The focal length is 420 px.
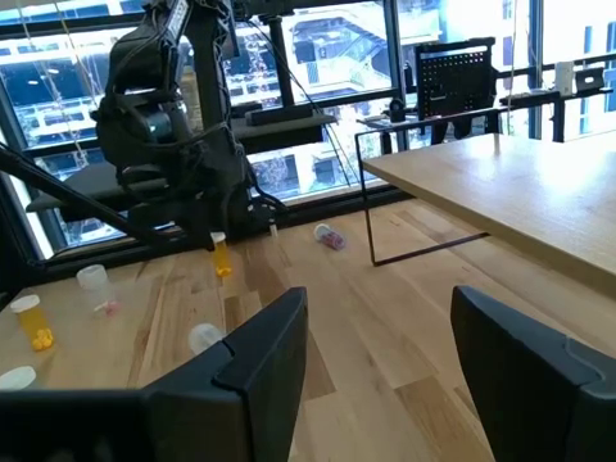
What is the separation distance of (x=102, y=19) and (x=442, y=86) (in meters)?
2.40

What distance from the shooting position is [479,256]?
21.14 inches

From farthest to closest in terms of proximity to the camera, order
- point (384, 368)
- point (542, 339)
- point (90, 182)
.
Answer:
point (90, 182) → point (384, 368) → point (542, 339)

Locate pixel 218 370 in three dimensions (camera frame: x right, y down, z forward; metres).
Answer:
(-0.013, 0.021, 0.065)

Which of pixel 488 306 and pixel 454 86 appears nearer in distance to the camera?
pixel 488 306

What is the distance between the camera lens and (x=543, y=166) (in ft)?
1.20

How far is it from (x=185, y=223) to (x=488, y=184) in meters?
0.38

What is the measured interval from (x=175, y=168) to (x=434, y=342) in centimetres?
37.1

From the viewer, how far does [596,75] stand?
8.347 feet

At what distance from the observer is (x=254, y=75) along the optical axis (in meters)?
2.85

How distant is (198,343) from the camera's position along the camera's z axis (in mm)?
429

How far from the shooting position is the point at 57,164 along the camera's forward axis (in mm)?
3254

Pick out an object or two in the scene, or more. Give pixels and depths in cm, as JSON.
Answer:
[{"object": "shelf", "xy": [570, 180], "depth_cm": 31.8}]

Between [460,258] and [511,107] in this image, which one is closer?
[460,258]

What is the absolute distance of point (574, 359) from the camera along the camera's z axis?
6.2cm

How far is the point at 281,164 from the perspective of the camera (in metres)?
3.10

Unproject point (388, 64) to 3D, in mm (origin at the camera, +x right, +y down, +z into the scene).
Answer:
(674, -1387, 3416)

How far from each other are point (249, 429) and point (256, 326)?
0.073ft
